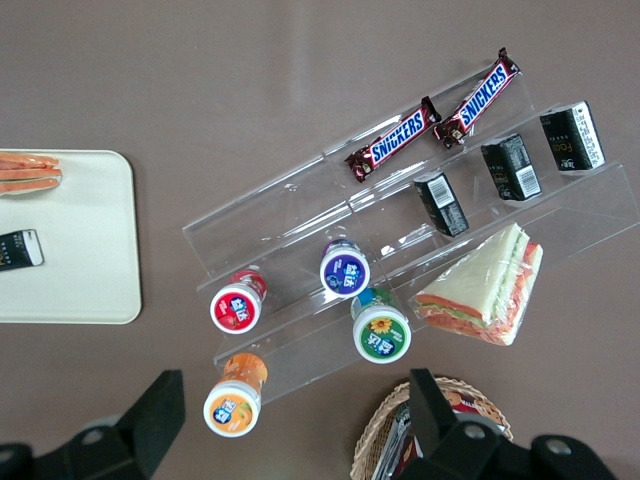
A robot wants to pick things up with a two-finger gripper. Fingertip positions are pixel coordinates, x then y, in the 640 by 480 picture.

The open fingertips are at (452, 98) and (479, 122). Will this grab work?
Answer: No

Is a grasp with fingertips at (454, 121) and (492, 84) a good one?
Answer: No

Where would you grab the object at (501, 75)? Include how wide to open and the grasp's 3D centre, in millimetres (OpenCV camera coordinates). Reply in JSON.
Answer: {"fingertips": [[448, 99], [495, 109]], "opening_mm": 68, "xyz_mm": [206, -191, 537]}

